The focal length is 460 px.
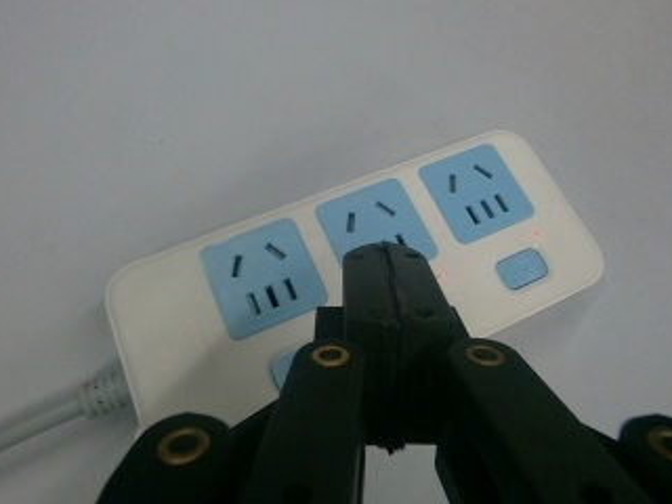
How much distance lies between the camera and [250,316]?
149 millimetres

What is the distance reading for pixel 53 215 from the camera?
19.1cm

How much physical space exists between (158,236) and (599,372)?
18.7 cm

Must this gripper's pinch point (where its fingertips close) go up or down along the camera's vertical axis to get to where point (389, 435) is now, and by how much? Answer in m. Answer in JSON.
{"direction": "down", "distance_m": 0.022}

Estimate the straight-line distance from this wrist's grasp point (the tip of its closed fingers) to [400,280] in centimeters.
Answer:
2.5

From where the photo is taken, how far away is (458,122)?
0.716 feet

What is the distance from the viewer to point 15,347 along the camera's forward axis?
171 mm

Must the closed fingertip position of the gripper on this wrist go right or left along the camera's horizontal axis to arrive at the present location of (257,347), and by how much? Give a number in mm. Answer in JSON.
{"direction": "left", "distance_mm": 35}

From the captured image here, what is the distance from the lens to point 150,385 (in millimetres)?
140

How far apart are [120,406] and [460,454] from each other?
121 millimetres

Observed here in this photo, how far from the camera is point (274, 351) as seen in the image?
145mm

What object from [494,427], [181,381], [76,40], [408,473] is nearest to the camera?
[494,427]

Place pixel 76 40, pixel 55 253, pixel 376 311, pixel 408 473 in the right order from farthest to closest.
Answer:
pixel 76 40
pixel 55 253
pixel 408 473
pixel 376 311

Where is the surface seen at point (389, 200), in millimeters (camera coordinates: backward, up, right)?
(-168, 19, 20)

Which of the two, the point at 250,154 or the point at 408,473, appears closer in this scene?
the point at 408,473

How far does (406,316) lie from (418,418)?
0.055 ft

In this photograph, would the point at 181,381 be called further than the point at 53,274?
No

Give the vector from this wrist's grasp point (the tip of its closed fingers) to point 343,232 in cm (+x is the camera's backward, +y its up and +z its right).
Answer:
(-4.8, 1.5, -0.8)

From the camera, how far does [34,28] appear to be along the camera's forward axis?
22.4 cm

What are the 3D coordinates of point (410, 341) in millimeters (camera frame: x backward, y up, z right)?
(-75, -15, 12)

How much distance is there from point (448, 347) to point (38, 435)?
0.527 feet

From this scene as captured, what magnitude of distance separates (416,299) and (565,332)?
0.430 ft

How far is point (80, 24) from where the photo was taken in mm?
227

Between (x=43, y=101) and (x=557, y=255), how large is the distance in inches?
9.12

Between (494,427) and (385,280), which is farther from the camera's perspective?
(385,280)

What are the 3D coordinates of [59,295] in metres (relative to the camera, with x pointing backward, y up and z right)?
(-0.179, -0.017, -0.109)

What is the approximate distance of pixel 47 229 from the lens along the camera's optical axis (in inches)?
7.41
